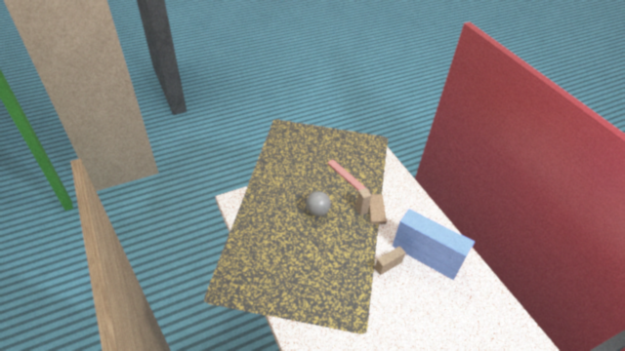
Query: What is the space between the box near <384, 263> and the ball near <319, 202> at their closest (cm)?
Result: approximately 19 cm
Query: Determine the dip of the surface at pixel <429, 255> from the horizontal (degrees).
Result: approximately 90°
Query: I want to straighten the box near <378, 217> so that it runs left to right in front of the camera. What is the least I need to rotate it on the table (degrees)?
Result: approximately 90°
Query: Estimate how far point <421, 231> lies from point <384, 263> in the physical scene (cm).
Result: approximately 12 cm
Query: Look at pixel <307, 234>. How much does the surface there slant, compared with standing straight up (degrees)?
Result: approximately 90°
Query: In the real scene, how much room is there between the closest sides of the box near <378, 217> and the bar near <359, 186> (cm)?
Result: approximately 1 cm
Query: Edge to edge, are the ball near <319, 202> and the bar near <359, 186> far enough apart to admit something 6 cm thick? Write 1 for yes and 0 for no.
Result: 1
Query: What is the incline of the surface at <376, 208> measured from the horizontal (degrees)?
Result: approximately 0°
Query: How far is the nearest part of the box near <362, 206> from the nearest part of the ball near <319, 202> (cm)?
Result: approximately 7 cm
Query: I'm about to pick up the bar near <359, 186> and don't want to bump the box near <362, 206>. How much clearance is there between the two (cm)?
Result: approximately 4 cm
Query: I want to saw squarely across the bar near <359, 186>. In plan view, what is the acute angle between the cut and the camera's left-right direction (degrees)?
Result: approximately 42°
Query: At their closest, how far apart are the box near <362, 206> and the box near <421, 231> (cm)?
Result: approximately 10 cm
